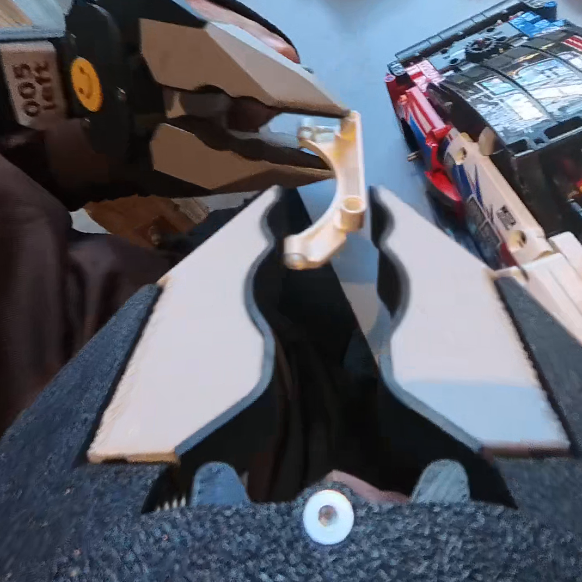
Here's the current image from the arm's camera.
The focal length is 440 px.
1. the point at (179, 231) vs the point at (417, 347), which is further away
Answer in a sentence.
Between the point at (179, 231) and the point at (417, 347), the one lying at greater depth is the point at (179, 231).
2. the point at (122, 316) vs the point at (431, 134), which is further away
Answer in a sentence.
Between the point at (122, 316) and the point at (431, 134), the one lying at greater depth is the point at (431, 134).
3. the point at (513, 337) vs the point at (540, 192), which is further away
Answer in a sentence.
Between the point at (513, 337) and the point at (540, 192), the one lying at greater depth is the point at (540, 192).
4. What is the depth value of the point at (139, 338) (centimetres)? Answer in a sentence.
The point at (139, 338) has a depth from the camera of 8.5 cm.
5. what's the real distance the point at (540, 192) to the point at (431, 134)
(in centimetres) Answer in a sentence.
The straight-line distance between the point at (540, 192) and the point at (431, 134) is 8.4 cm.
